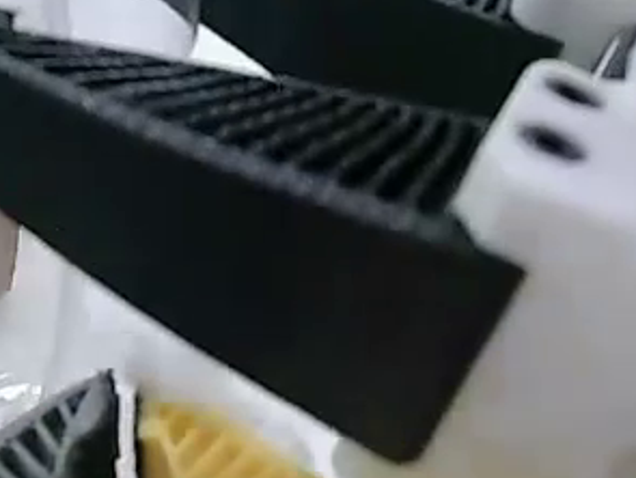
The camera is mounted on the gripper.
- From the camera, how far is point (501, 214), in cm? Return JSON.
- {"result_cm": 8.3}
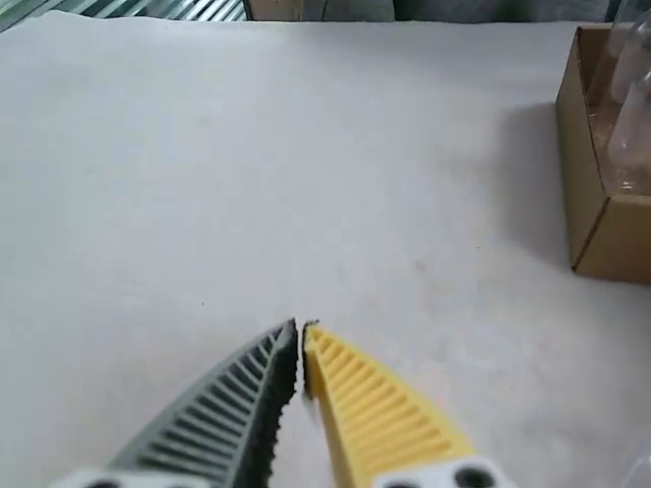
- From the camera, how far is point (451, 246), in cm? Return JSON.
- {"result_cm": 28.2}
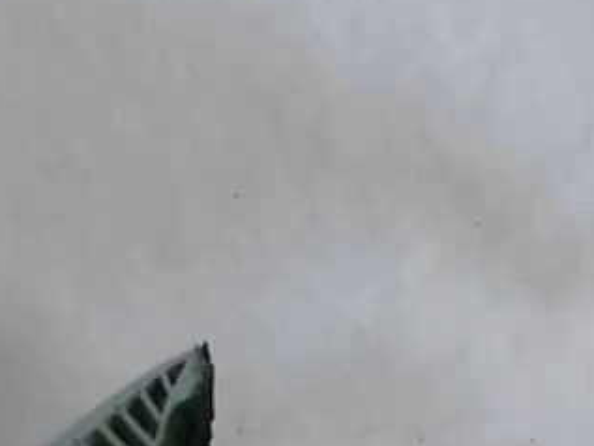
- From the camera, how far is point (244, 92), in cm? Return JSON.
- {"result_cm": 16.2}
